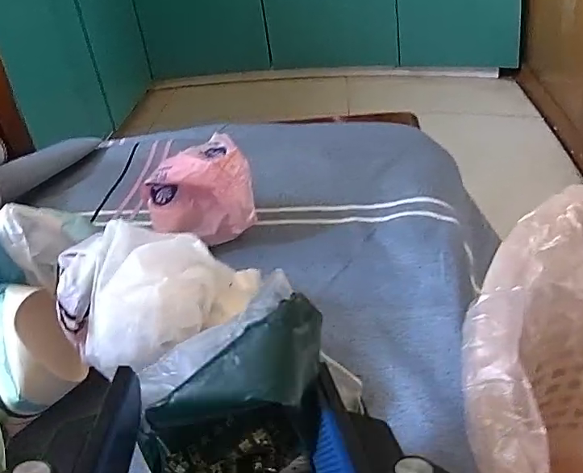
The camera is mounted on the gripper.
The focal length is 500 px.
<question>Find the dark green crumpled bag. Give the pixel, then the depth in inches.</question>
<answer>column 232, row 407, 3.9 inches</answer>
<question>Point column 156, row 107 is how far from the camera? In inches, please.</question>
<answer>61.5 inches</answer>
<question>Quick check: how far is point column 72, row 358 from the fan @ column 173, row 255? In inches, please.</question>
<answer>Not found</answer>
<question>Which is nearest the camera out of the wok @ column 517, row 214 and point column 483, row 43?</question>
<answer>Not in view</answer>
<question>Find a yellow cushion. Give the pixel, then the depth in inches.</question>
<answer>Can't see any yellow cushion</answer>
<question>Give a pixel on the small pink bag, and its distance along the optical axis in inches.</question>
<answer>column 203, row 197, 11.3 inches</answer>
